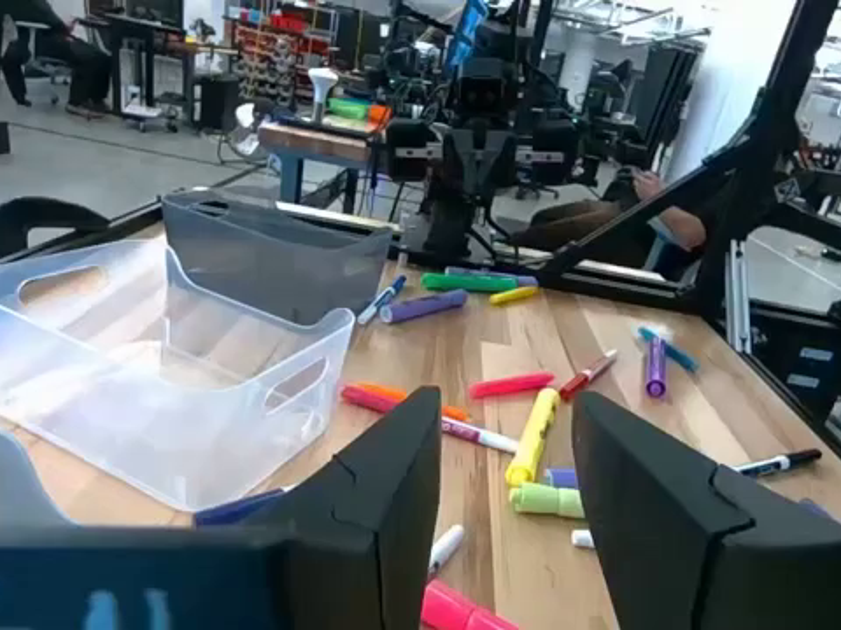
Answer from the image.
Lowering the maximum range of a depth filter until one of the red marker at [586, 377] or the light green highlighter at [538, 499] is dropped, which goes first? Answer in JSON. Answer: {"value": "the red marker"}
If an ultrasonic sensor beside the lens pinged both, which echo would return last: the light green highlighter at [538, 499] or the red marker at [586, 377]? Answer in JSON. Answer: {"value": "the red marker"}
